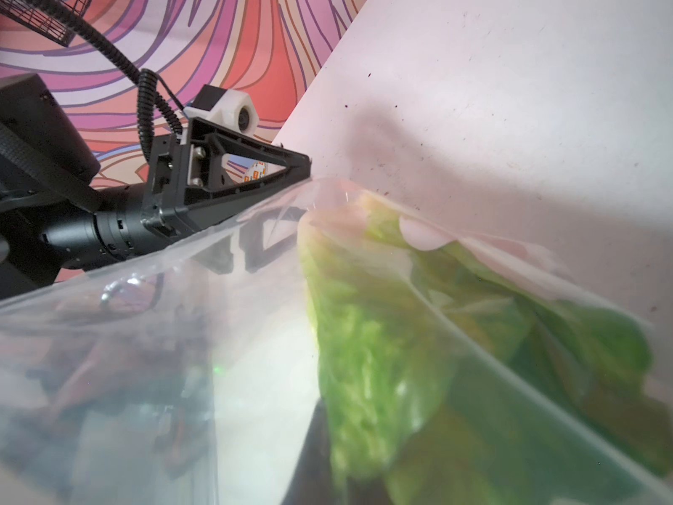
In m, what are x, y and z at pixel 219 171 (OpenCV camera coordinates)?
(-0.076, -0.049, 0.182)

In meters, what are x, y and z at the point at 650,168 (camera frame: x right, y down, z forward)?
(0.148, -0.037, 0.135)

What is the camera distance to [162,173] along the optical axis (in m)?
0.177

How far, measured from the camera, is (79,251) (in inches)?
7.61

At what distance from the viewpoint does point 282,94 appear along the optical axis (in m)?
0.515

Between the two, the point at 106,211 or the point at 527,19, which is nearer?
the point at 106,211

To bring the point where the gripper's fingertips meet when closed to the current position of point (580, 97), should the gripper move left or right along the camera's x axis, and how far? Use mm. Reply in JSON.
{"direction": "right", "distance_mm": 144}

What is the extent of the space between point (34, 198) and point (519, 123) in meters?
0.309

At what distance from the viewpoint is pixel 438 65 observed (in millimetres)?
263

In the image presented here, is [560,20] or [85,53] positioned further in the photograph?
[85,53]

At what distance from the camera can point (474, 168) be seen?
198 mm

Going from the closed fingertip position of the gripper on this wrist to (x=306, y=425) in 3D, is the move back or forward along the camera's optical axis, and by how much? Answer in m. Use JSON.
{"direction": "forward", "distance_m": 0.081}

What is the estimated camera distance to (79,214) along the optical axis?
0.618ft

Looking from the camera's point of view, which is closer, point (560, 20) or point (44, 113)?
point (44, 113)

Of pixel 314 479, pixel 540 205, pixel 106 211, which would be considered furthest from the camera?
pixel 106 211

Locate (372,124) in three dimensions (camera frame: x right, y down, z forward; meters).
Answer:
(0.038, -0.128, 0.301)

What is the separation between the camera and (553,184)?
0.525 ft

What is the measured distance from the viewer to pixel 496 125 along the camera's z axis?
0.648 feet

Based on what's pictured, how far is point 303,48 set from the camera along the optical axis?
48.8 centimetres

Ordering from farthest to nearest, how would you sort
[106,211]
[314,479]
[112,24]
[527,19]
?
[112,24] → [527,19] → [106,211] → [314,479]

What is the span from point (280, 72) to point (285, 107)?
0.054 m

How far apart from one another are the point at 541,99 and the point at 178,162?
0.231 meters

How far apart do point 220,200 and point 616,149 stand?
216mm

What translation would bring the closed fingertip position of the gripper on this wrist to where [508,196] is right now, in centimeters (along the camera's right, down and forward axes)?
(10.6, -8.3, 8.0)

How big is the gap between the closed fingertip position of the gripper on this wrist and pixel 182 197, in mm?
138

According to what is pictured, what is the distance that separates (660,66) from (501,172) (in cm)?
8.1

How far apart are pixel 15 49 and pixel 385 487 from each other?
23.92 inches
